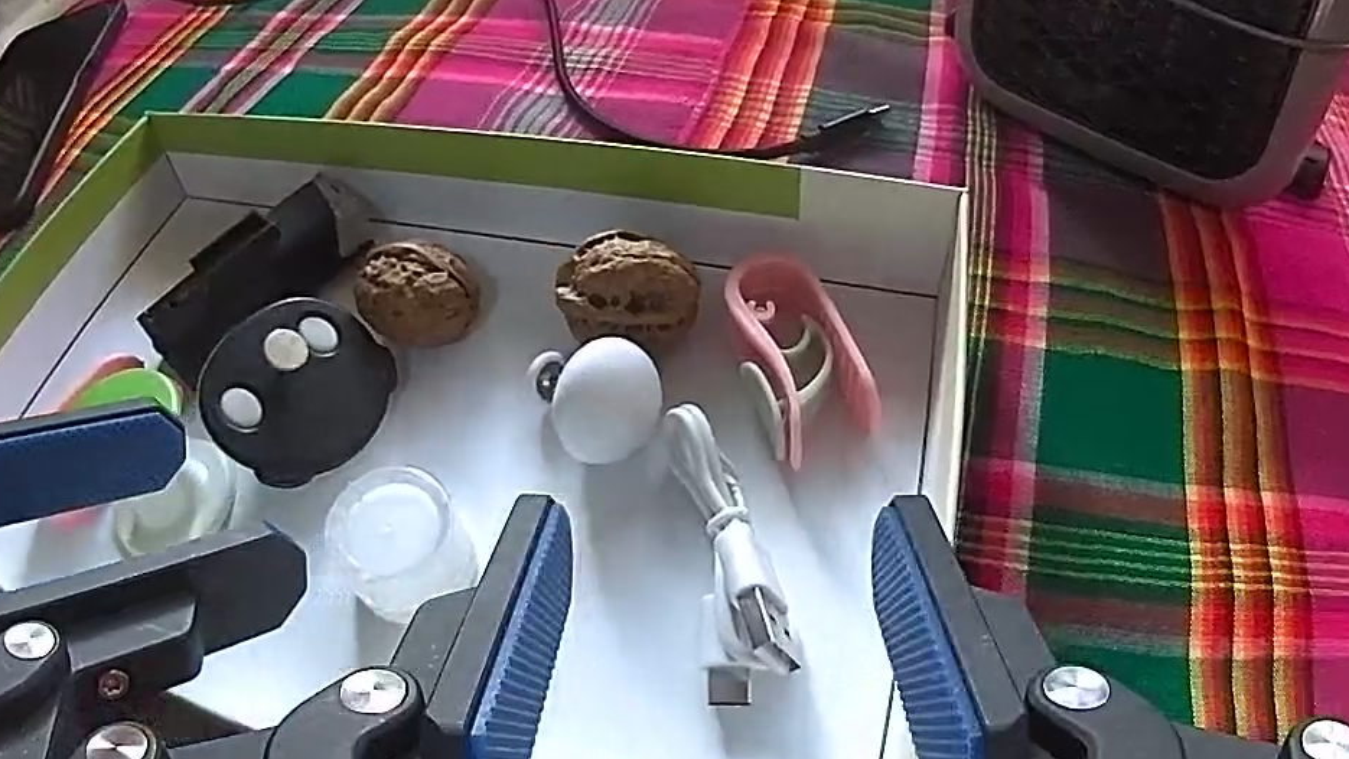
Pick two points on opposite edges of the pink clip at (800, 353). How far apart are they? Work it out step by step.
Physical size ≈ 2.4 cm
Endpoints: (745, 374), (851, 334)
Size in pixels = √((851 − 745)² + (374 − 334)²) = 113 px
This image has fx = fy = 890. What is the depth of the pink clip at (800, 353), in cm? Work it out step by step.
Distance from the camera = focal length × physical size ÷ size in pixels = 890 × 2.4 ÷ 113 = 18.9 cm
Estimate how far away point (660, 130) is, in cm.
26.4
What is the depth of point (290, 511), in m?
0.177
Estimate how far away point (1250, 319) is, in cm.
20.6
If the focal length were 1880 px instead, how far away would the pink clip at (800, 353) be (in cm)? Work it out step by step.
Distance from the camera = focal length × physical size ÷ size in pixels = 1880 × 2.4 ÷ 113 = 39.9 cm
